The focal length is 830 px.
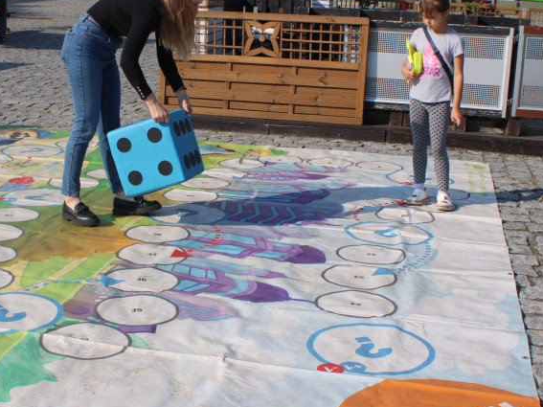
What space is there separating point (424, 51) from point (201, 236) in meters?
2.08

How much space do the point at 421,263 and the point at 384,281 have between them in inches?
16.1

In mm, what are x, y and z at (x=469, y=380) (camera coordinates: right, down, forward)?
(807, 725, 3480)

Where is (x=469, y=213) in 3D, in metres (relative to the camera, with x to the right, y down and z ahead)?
(1.39, 0.07, 5.96)

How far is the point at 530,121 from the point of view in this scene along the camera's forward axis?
30.9 ft

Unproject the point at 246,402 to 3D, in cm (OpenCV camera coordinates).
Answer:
(-10, 76, 318)

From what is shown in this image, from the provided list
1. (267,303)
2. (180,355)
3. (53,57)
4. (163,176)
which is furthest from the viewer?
(53,57)

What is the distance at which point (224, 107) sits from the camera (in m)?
8.69

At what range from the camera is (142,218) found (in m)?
5.36

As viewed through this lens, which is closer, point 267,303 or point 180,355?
point 180,355

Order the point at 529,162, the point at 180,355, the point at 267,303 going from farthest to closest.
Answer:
the point at 529,162 → the point at 267,303 → the point at 180,355

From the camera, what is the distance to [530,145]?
807cm

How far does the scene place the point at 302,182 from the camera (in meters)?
6.52

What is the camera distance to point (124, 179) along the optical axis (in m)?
5.03

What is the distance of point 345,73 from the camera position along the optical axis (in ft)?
27.6

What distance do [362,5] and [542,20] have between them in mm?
3517

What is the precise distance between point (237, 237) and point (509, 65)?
4.25 m

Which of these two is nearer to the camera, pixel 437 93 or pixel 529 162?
pixel 437 93

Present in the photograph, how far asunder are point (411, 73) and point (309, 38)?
3060 mm

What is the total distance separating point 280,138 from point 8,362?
531 cm

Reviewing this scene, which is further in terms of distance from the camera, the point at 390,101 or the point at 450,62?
the point at 390,101

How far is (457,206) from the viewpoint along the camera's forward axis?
241 inches

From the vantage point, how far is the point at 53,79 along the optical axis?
11.1 metres
